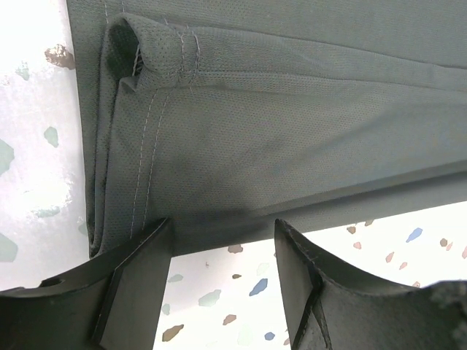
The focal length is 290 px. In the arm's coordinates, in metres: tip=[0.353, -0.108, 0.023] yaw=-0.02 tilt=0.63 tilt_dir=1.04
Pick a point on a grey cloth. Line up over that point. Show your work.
Grey cloth: at (232, 114)
Going straight down, the gripper lands at: (216, 215)
Offset right in the picture ≈ 0.008 m
Offset up in the picture ≈ 0.055 m
Picture right, in the arm's axes = (cos(yaw), sin(yaw)) = (cos(-0.02), sin(-0.02)) = (1.000, -0.020)
Picture up, in the arm's axes = (-sin(yaw), cos(yaw)) = (0.020, 1.000)
Move = offset right × picture right + offset up × picture up = 0.008 × (1.000, -0.020) + 0.055 × (0.020, 1.000) = (0.009, 0.055) m
Target = tip + move = (0.353, -0.108) + (0.009, 0.055) = (0.362, -0.053) m
Distance to move = √(0.009² + 0.055²) = 0.056 m
Lined up before moving (within 0.02 m)? 0.056 ≥ 0.02, so no
